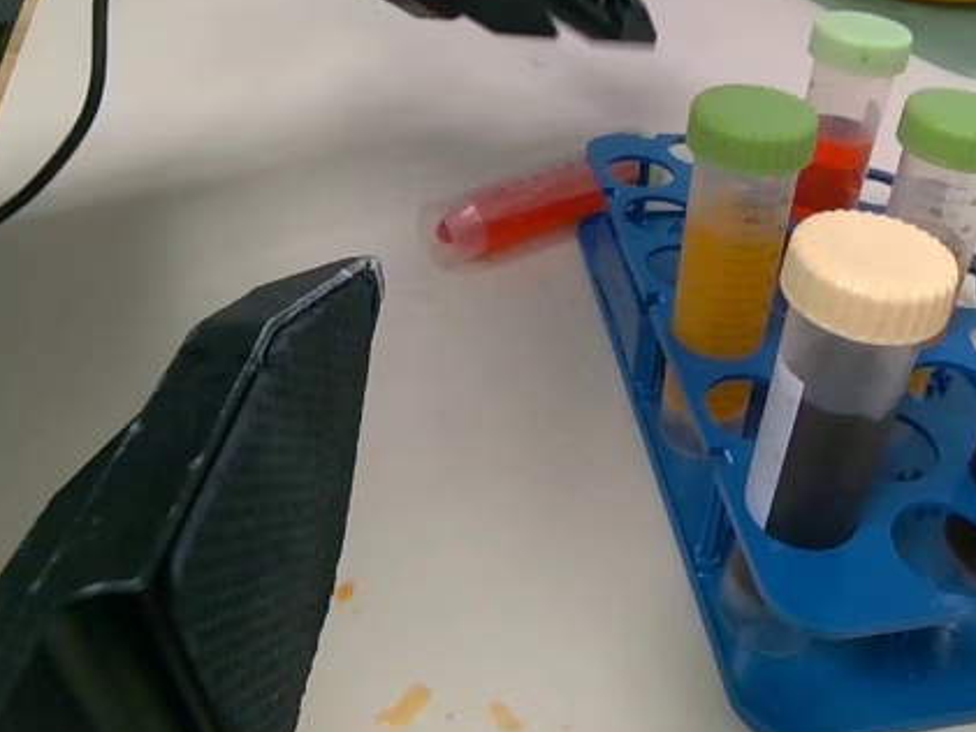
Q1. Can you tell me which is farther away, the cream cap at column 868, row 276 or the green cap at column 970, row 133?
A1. the green cap

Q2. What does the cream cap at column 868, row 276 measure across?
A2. 32 millimeters

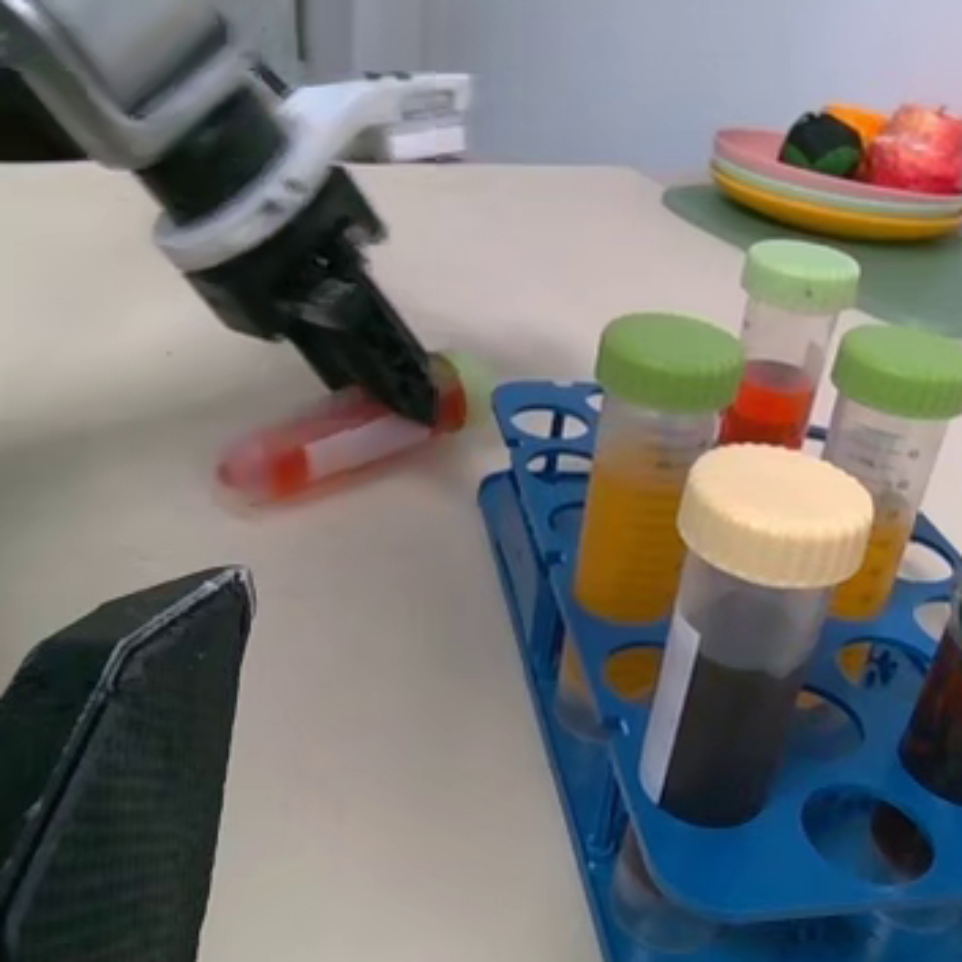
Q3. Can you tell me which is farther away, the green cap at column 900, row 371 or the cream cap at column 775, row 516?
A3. the green cap

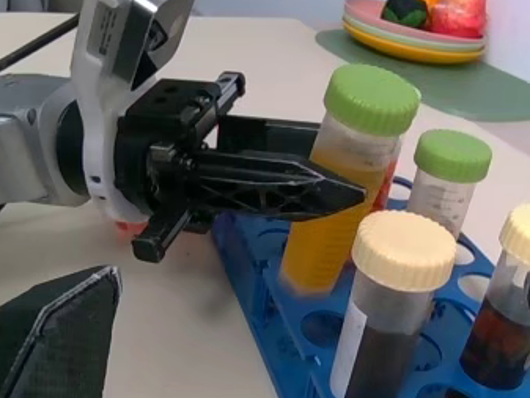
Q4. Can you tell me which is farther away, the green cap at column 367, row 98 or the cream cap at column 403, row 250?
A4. the green cap

